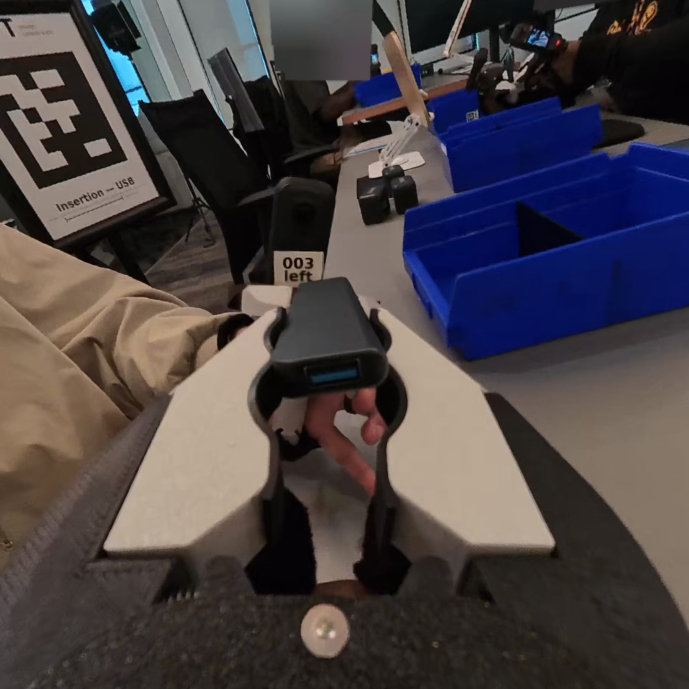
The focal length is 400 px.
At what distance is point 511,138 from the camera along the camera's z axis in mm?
826

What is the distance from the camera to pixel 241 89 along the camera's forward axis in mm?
1653

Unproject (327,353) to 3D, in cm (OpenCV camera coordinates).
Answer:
(-0.4, 0.2, 9.7)

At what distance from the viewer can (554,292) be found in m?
0.360

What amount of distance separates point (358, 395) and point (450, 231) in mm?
342

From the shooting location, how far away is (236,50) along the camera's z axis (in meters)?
4.519

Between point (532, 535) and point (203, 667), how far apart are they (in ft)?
0.165

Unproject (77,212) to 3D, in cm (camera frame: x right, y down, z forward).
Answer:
(-40.5, -19.9, 60.3)

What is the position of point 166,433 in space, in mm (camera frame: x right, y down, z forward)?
(-37, 18, 82)

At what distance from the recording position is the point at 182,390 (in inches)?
3.68

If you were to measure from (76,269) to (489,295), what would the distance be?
1.432 feet

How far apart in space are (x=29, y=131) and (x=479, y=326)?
2.117 feet

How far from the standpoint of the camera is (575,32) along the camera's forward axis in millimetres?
3129

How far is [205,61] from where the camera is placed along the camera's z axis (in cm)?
458.0

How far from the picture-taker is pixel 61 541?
0.061 metres

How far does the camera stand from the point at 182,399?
0.298 ft

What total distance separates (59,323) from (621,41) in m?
1.291

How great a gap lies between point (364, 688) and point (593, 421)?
328mm
